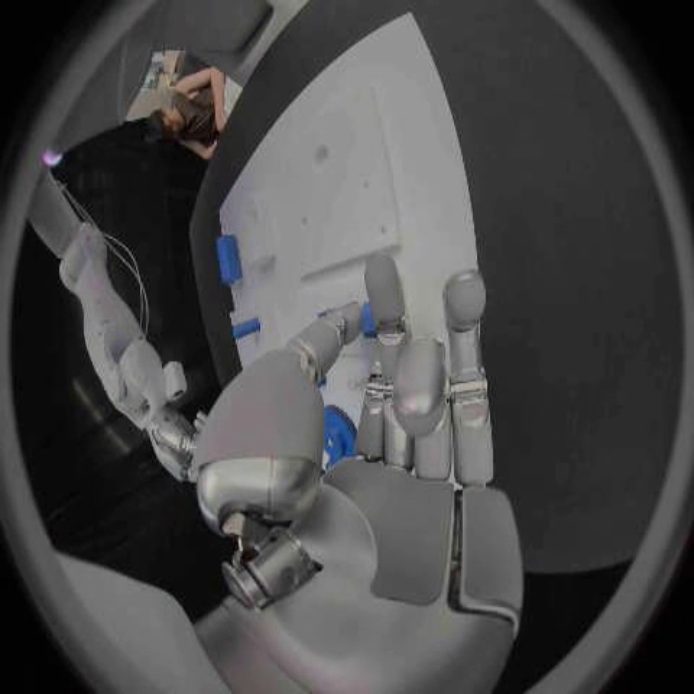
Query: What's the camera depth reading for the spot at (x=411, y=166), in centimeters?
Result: 11.1
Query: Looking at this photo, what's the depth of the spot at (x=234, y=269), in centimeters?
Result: 26.2
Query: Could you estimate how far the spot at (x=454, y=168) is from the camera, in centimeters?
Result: 9.6
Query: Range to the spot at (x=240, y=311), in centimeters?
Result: 30.2
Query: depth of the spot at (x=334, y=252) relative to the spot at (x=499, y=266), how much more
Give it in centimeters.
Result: 5.8
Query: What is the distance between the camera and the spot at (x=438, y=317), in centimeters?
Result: 12.9
